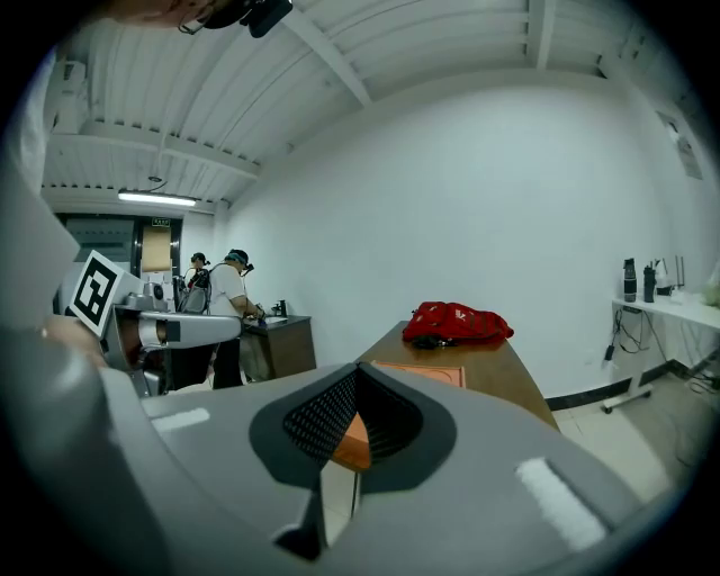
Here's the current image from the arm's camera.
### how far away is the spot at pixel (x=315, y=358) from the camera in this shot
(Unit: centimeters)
155.1 cm

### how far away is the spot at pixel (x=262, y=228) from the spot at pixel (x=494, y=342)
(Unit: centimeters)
240.6 cm

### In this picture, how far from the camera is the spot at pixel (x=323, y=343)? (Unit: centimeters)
148.9 cm

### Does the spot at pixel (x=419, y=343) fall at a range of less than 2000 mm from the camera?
yes

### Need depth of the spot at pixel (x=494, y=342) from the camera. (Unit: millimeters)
576 mm

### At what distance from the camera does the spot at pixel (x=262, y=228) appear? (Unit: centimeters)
189.9 cm

